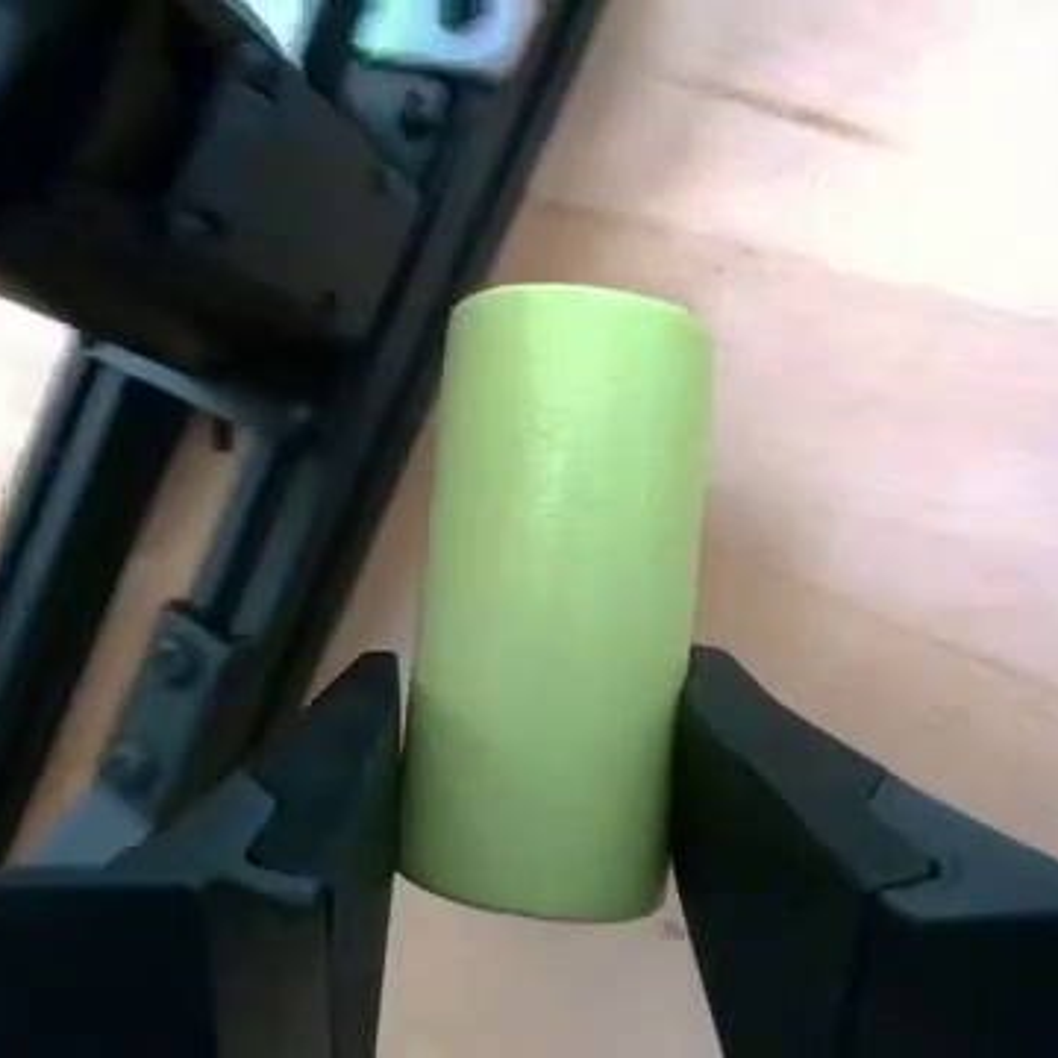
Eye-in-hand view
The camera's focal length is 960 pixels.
teleop here, will the light green cylinder seen at (x=559, y=603) fit between the pads at 0.01 m open? Reply YES or NO.

NO

How long is the light green cylinder seen at (x=559, y=603) at its longest point, in meters? A rough figure will do.

around 0.06 m

Estimate the camera's range to the light green cylinder seen at (x=559, y=603). [meters] A rough figure will do.

Maybe 0.09 m.

